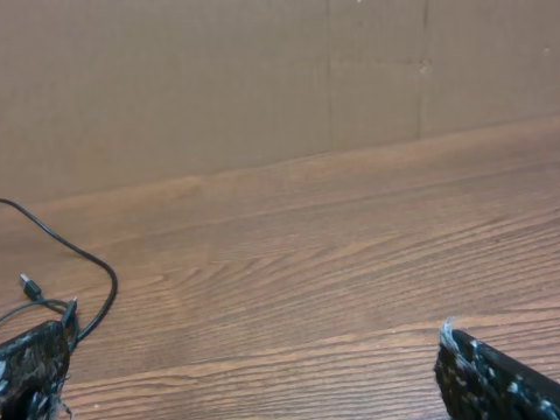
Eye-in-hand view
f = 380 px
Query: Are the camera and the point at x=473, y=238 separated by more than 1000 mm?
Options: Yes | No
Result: No
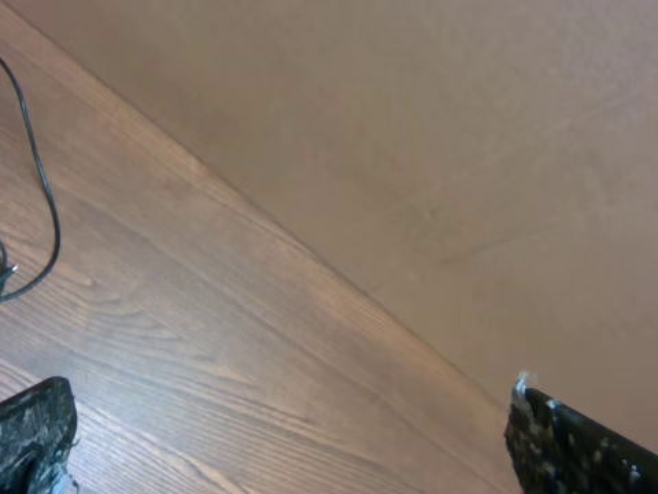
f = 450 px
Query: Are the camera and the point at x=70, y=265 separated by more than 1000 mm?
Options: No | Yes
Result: No
